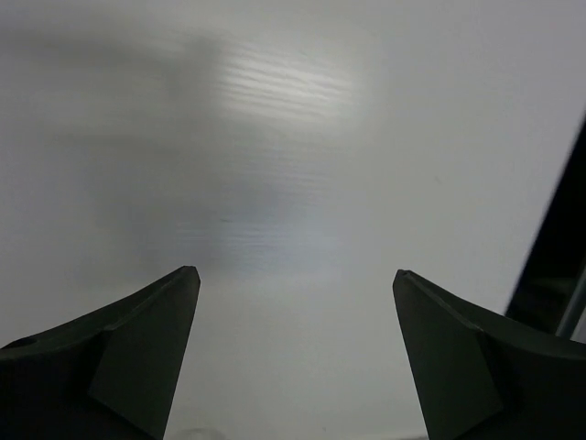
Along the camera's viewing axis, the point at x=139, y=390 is 9.6 cm out.
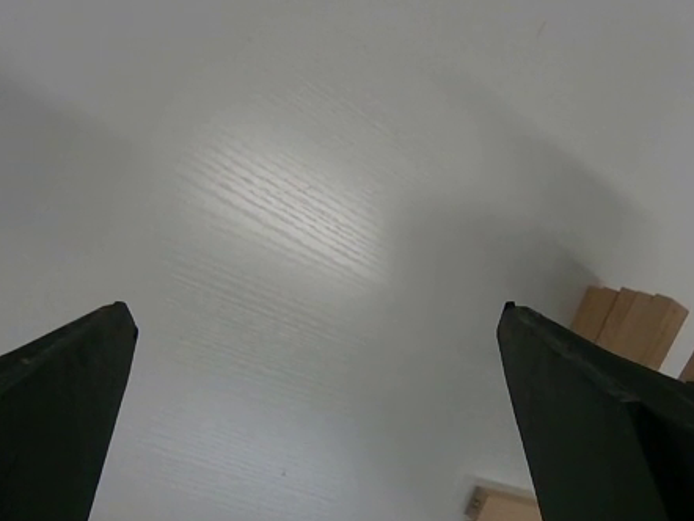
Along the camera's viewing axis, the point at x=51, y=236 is 32.8 cm out.
